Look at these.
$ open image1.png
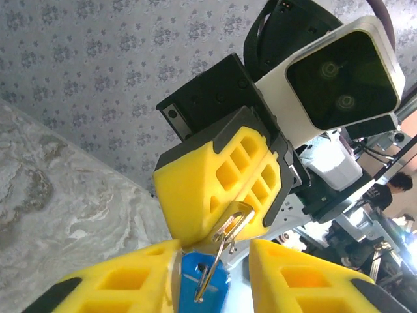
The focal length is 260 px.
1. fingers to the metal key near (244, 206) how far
2.0 centimetres.
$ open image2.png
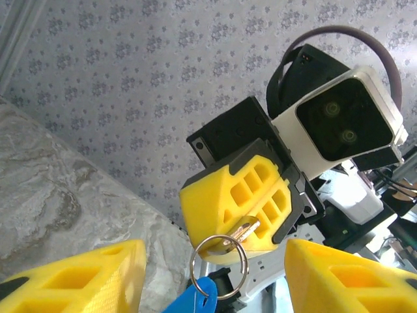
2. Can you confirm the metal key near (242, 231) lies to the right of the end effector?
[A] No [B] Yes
B
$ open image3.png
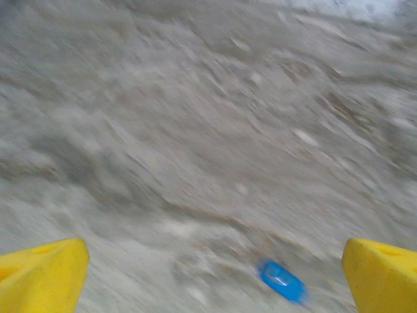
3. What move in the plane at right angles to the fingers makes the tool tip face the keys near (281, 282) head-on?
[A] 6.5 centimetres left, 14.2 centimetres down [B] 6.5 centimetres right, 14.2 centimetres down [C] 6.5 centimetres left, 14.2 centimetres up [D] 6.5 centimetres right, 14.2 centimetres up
B
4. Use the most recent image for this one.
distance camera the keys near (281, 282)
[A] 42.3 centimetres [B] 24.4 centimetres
B
